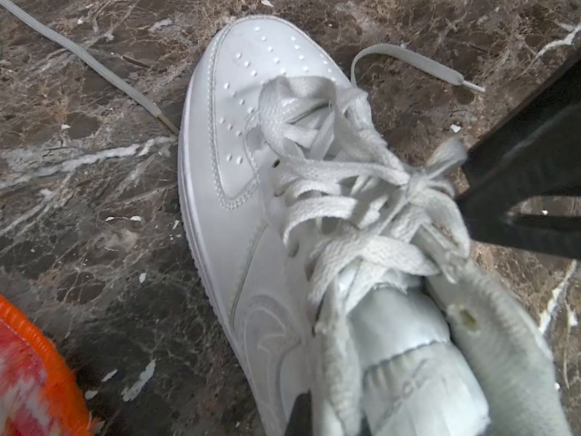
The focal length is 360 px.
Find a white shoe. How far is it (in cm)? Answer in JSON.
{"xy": [330, 243], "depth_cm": 9.2}
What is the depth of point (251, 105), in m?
0.156
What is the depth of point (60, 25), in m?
0.219
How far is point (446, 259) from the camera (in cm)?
9.9
